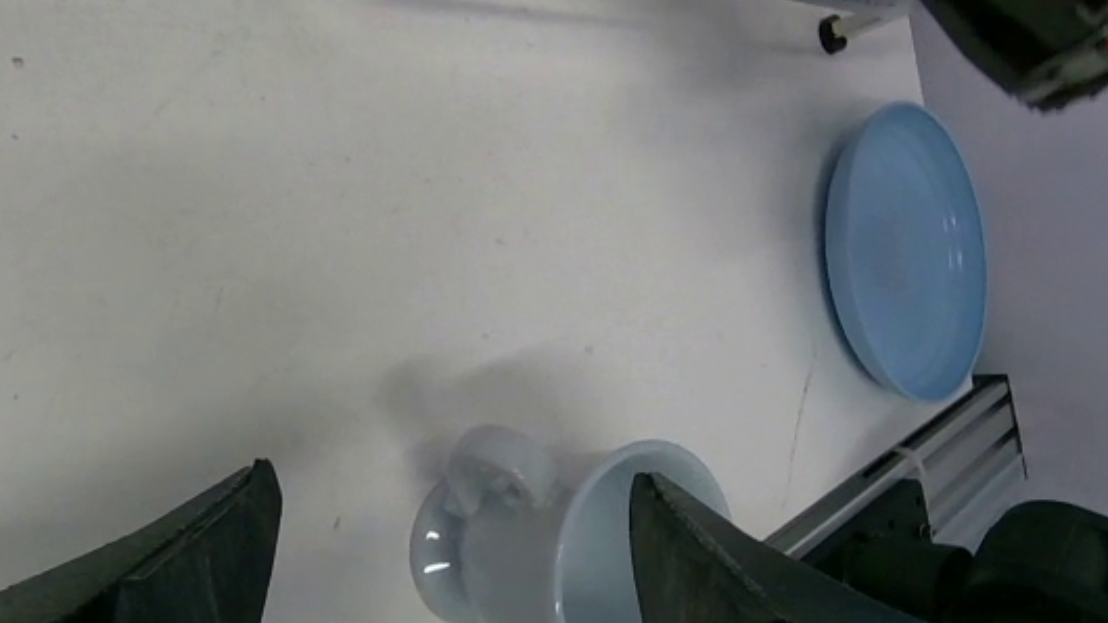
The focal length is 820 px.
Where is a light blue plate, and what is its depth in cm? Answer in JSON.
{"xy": [908, 272], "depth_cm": 56.0}
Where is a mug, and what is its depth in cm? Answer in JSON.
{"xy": [521, 555], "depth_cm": 25.4}
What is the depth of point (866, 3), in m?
0.477
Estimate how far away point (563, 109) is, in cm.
37.7
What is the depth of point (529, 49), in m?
0.367
